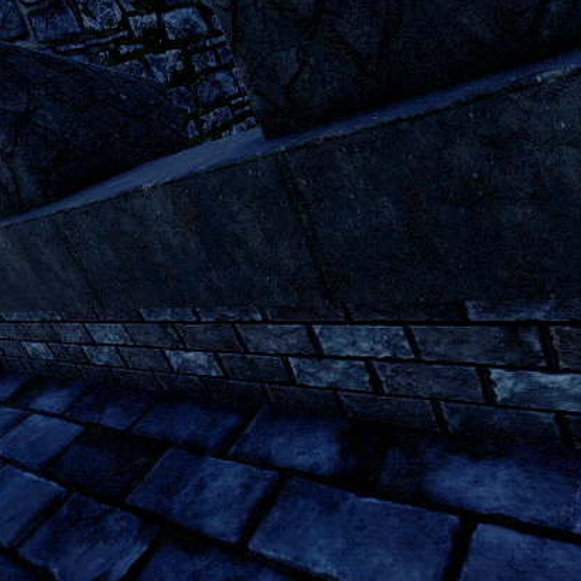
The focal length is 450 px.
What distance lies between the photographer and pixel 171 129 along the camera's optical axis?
3.30 m

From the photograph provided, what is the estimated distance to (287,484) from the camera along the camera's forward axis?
1.64 meters

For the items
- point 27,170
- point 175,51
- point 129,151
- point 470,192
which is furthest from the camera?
point 175,51

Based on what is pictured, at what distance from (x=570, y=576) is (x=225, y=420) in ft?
4.42

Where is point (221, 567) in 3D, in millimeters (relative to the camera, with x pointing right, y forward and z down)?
(-199, 1504, 817)

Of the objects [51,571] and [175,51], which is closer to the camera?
[51,571]

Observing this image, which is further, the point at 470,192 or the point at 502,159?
the point at 470,192

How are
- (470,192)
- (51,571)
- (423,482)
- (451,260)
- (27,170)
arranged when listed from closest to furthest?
1. (470,192)
2. (451,260)
3. (423,482)
4. (51,571)
5. (27,170)

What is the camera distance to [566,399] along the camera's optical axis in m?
1.23

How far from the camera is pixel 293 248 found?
4.72 ft

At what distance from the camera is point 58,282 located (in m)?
2.43

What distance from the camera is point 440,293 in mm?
1242

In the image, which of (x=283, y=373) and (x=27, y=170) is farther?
(x=27, y=170)

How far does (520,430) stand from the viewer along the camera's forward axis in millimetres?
1377

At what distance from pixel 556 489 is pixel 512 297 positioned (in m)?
0.55

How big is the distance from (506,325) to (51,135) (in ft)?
8.70

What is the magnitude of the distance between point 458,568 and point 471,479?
0.25m

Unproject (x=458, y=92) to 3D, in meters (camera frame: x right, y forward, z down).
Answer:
(0.41, 1.01, -0.48)

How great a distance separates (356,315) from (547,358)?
0.56 meters

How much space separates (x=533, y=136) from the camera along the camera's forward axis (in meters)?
0.89

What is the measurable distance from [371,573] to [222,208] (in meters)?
1.12

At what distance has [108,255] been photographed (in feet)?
6.69

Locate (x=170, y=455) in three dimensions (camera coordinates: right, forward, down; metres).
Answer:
(-0.49, 2.03, 0.67)
